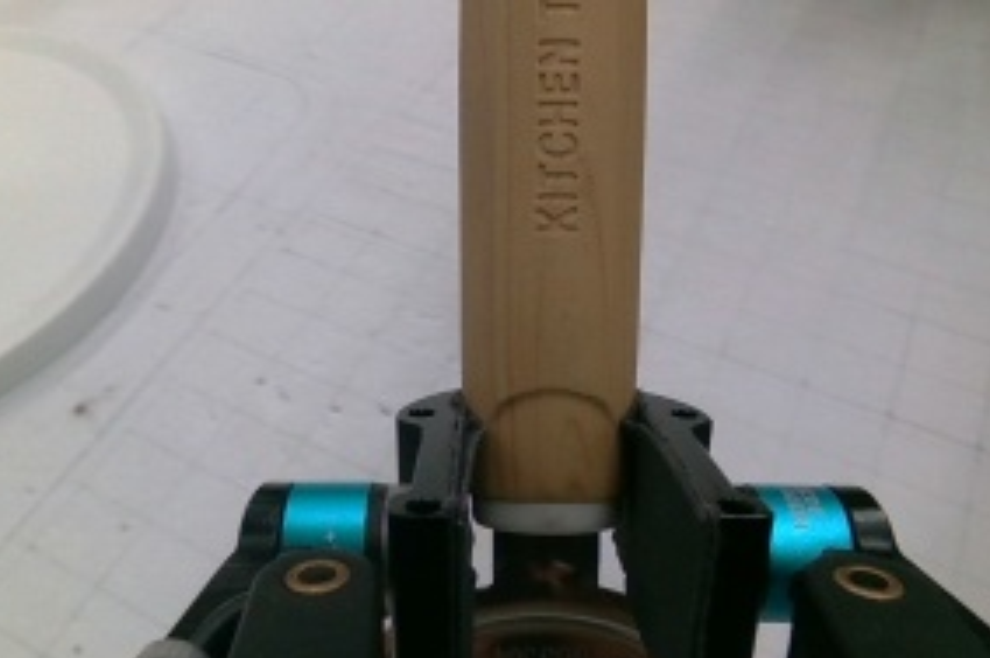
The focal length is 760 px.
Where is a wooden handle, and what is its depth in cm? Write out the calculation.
Position in the image: (550, 50)
Edges: (463, 253), (638, 253)
Apparent span = 638 − 463 = 175 px
Actual span ≈ 2.3 cm
Distance from the camera = focal length × actual span ÷ apparent span = 760 × 2.3 ÷ 175 = 10.0 cm
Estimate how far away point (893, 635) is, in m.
0.062
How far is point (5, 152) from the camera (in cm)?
26.8
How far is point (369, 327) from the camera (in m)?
0.231
